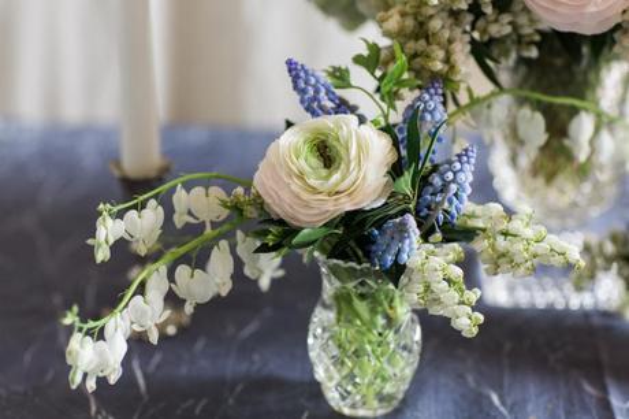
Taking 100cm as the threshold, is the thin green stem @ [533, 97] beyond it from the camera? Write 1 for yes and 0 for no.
0
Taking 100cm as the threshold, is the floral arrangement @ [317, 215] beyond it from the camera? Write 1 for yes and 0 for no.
0
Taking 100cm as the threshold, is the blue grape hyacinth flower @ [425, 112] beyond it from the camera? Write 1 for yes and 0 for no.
0
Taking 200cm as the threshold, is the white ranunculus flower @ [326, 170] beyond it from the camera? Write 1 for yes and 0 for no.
0
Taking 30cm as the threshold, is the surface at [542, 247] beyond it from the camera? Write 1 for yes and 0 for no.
1
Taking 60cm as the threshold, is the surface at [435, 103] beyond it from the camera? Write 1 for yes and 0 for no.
1
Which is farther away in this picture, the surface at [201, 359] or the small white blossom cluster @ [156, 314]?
the surface at [201, 359]
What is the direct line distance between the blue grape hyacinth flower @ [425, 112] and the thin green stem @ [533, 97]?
approximately 9.9cm
